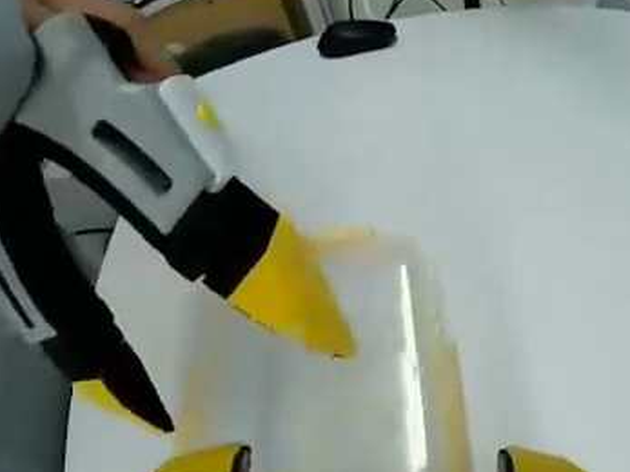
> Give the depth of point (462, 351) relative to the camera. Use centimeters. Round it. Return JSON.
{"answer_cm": 20}
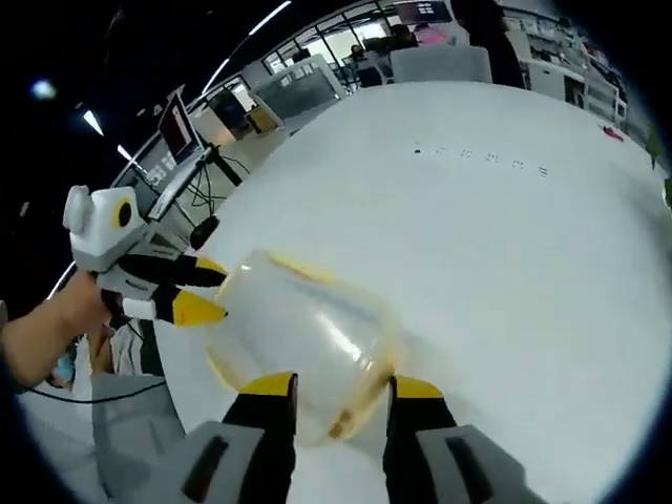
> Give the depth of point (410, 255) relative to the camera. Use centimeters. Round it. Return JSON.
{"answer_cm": 22}
